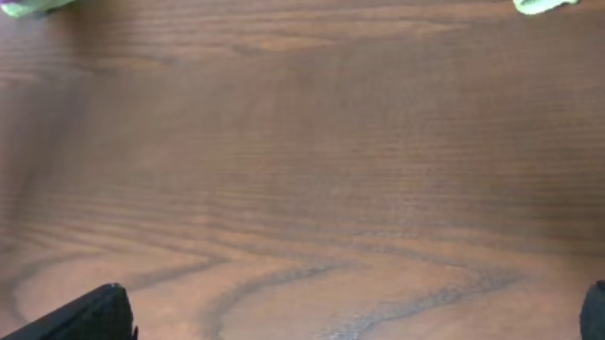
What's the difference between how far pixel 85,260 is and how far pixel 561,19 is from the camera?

10.5 centimetres

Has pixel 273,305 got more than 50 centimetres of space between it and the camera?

no

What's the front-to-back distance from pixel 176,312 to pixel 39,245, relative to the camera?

9.1 centimetres

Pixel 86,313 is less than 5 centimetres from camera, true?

no

